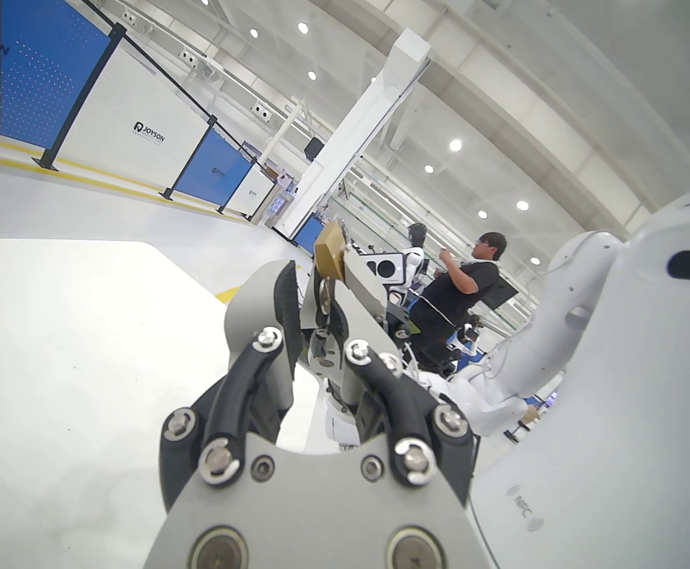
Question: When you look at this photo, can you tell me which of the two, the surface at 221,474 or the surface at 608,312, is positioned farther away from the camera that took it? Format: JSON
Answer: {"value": "surface at 608,312"}

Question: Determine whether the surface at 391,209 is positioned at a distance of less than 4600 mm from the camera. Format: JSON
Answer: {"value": false}

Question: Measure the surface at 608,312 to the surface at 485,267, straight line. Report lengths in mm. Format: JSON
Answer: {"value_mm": 1680}

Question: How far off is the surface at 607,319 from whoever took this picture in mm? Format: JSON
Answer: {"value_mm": 311}

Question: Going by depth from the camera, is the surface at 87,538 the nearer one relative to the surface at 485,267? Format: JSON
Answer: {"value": true}

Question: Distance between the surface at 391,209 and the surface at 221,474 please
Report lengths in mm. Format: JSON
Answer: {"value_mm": 7962}

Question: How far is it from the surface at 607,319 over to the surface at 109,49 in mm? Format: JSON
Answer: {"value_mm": 3035}

